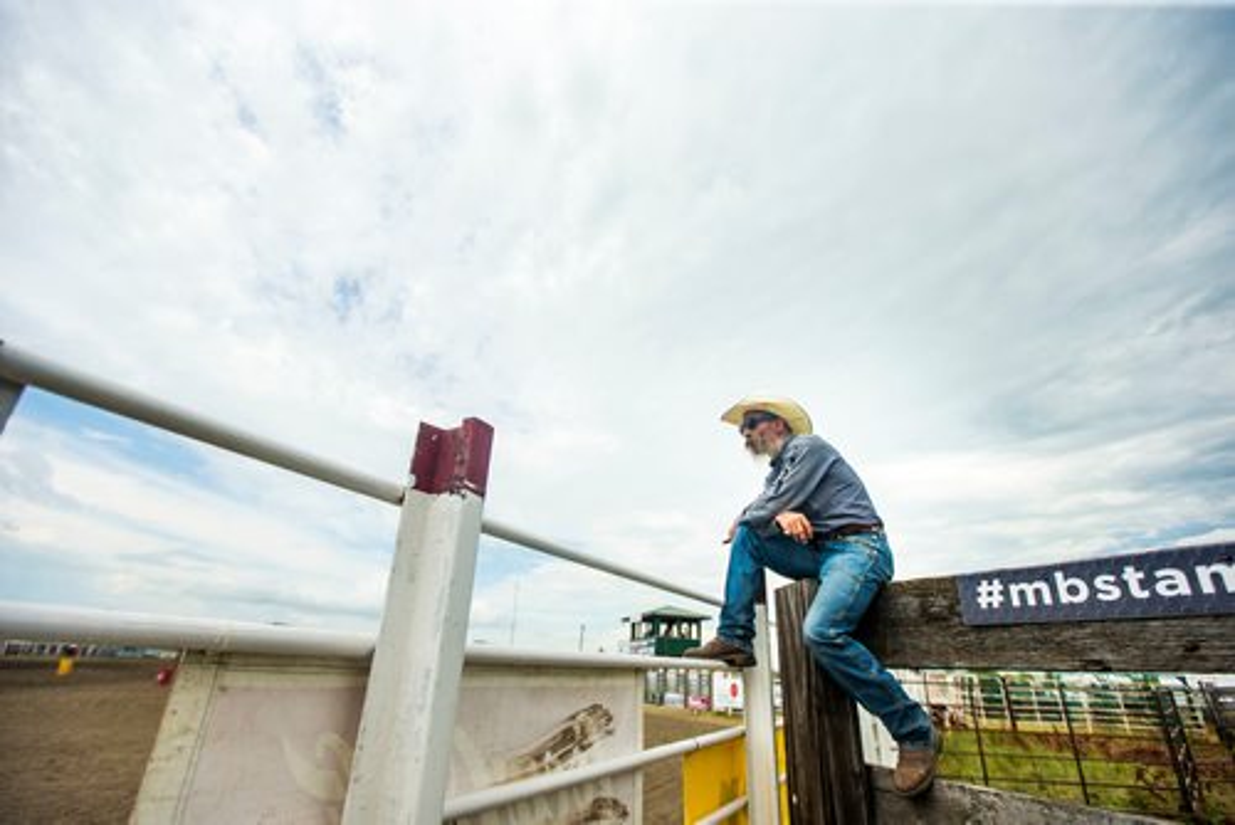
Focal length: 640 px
Q1. farther from camera: the blue jeans or the white cowboy hat?
A1. the white cowboy hat

Q2. How far away does the man sitting on fence sit from the point where this was shot? Round it.
A2. 7 feet

